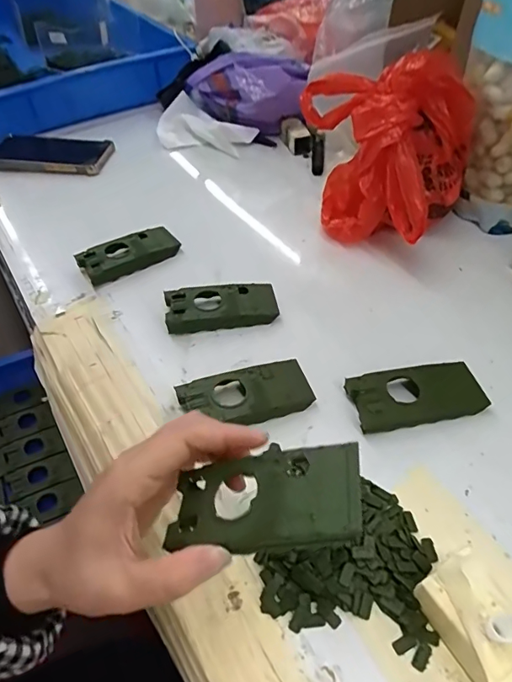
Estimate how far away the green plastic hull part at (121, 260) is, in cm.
51.5
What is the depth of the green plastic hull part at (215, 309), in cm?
45.3
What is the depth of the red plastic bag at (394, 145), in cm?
49.2
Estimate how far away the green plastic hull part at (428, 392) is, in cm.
38.1
